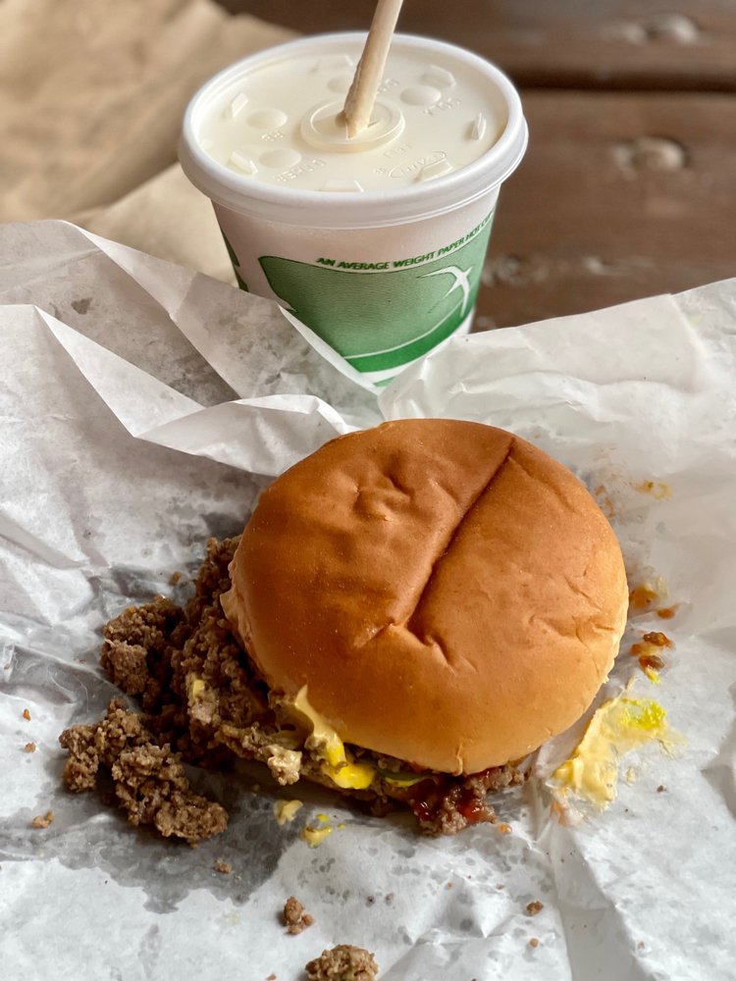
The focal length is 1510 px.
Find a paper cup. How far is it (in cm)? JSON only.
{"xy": [359, 192], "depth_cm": 40.5}
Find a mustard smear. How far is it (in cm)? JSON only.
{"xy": [610, 748], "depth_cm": 38.1}
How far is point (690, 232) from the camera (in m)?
0.565
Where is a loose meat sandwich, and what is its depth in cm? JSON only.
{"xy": [394, 623], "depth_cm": 36.4}
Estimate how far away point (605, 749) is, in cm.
38.0
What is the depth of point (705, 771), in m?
0.372
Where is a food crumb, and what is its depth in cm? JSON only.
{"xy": [139, 775], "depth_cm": 37.1}
